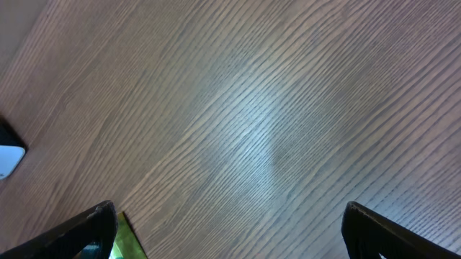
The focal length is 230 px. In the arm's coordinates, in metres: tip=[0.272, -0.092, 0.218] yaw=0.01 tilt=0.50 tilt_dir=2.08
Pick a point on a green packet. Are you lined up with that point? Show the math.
Green packet: pixel (122, 247)
Where the gripper would land: (271, 155)
Offset right in the picture: about -0.238 m
Offset up in the picture: about -0.159 m
Picture right, in the arm's axes = (cos(yaw), sin(yaw)) = (cos(0.01), sin(0.01)) = (1.000, 0.010)
Picture up, in the arm's axes = (-sin(yaw), cos(yaw)) = (-0.010, 1.000)
Move = offset right * picture right + offset up * picture up = -0.238 * (1.000, 0.010) + (-0.159) * (-0.010, 1.000) = (-0.236, -0.161) m
New position = tip + move = (0.272, -0.092) + (-0.236, -0.161) = (0.036, -0.253) m
Length of the move = sqrt((-0.236)^2 + (-0.161)^2) = 0.286 m
Lined up (within 0.02 m)? 0.286 >= 0.02, so no
